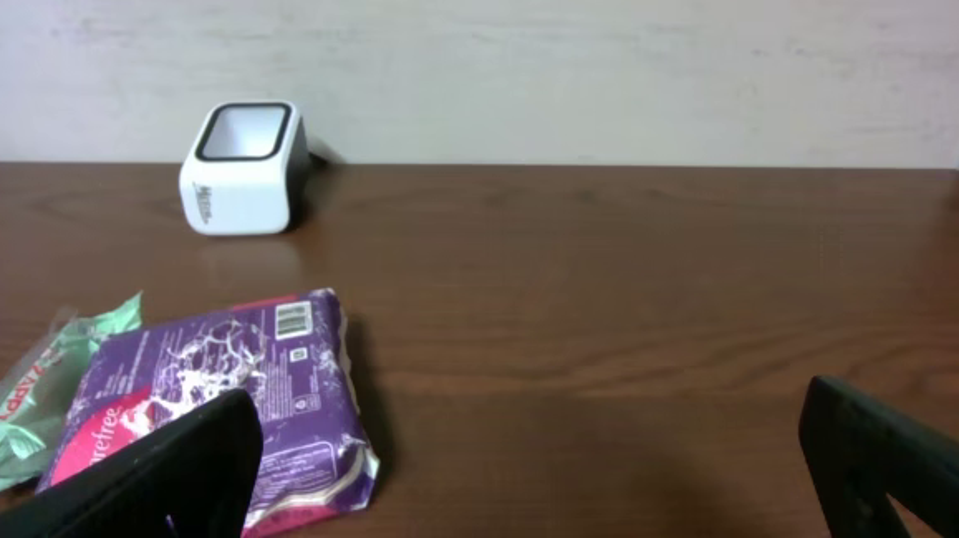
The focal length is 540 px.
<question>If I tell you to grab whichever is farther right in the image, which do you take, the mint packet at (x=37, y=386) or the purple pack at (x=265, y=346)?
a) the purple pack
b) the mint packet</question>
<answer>a</answer>
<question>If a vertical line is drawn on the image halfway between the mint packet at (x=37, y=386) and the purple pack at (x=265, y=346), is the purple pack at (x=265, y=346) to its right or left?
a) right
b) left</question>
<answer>a</answer>
